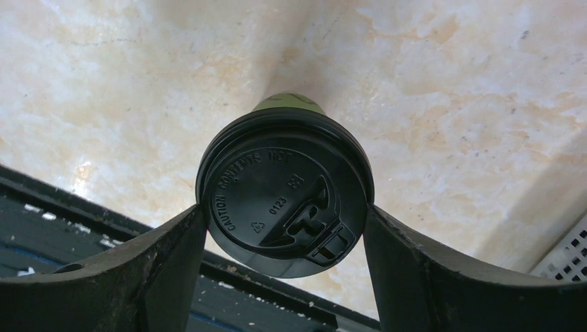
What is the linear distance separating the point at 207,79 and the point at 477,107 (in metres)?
0.215

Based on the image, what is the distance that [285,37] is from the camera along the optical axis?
21.8cm

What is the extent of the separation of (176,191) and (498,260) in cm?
33.2

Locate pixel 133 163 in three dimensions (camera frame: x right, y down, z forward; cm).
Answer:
(-14.3, -0.4, 26.7)

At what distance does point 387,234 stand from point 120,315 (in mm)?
86

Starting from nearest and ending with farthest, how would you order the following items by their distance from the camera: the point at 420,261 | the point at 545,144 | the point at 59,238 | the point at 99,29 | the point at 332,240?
the point at 420,261, the point at 332,240, the point at 99,29, the point at 545,144, the point at 59,238

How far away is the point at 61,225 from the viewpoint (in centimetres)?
29.7

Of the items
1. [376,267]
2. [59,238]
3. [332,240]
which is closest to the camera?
[376,267]

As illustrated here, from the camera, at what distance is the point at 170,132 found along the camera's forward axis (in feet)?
0.829

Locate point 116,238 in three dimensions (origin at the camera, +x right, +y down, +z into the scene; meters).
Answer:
(-0.182, 0.072, 0.305)

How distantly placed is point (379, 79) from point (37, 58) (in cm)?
26.4

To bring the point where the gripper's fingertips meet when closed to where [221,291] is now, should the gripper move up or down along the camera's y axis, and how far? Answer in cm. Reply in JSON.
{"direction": "down", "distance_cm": 11.7}

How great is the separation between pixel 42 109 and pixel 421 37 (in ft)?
1.008

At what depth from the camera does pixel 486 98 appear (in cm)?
23.4

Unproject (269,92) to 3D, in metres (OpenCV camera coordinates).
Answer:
(-0.019, -0.060, 0.236)

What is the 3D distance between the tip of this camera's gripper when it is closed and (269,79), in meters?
0.122

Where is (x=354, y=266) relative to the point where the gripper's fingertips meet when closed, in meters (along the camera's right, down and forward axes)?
(0.068, 0.084, 0.166)

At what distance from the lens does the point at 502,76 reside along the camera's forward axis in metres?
0.226

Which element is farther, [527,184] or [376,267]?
[527,184]

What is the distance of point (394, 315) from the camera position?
0.102m

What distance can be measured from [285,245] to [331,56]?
14.6 cm

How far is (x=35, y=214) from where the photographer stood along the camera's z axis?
0.956ft

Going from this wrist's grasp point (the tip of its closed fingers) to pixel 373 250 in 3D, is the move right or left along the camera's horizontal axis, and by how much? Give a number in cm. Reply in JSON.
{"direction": "right", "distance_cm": 3.8}

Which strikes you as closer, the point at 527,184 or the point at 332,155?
the point at 332,155

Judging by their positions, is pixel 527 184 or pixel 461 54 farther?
pixel 527 184

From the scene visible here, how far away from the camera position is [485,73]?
22.5cm

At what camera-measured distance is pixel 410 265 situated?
89 millimetres
